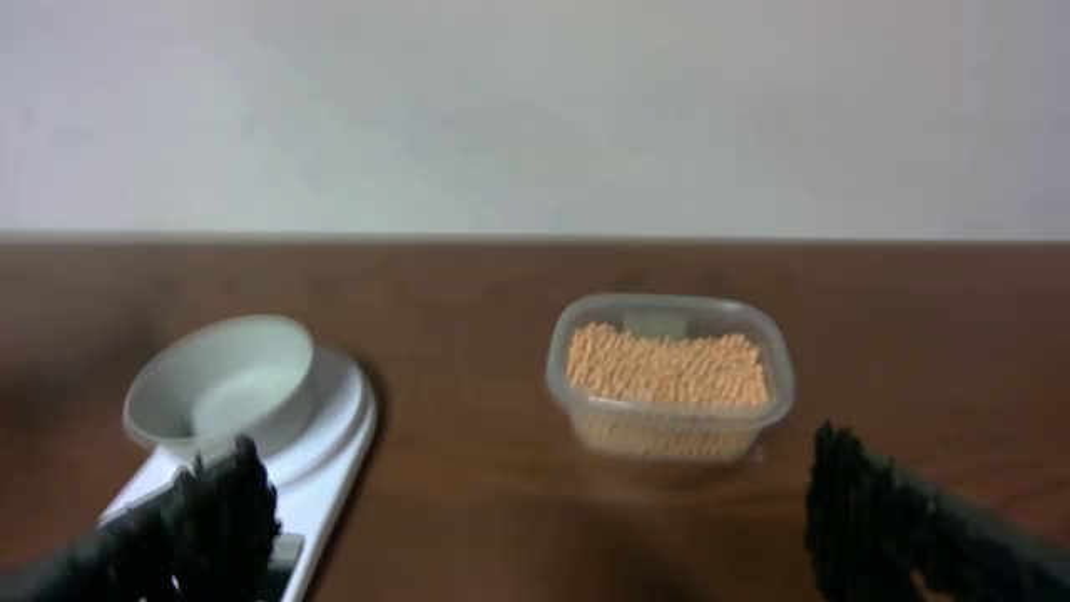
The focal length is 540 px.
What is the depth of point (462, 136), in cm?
58.5
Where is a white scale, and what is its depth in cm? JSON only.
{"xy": [313, 469], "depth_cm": 36.3}
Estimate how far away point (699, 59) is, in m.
0.518
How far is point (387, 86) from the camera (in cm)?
56.3
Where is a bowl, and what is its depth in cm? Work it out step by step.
Location: (626, 425)
Endpoints: (547, 371), (792, 383)
Size in pixels = sqrt((792 - 547)**2 + (383 - 371)**2) = 245 px
Real size ~ 15.6 cm
Depth = focal length * real size / size in pixels = 540 * 15.6 / 245 = 34.4 cm
